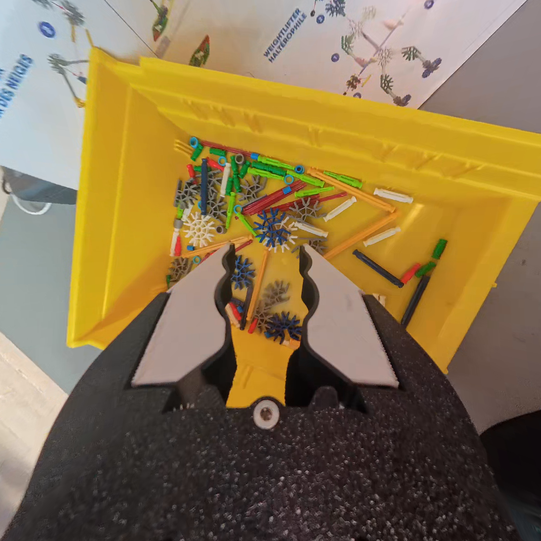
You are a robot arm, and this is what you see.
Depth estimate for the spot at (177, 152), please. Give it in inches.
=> 8.7 inches.
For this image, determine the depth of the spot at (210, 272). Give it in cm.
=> 10.6 centimetres.
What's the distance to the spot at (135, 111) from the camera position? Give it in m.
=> 0.171 metres.
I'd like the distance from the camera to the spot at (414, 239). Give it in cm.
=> 20.9 centimetres.
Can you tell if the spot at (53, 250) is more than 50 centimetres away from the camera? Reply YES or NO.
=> NO.
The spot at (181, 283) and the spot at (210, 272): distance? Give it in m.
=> 0.014 metres.
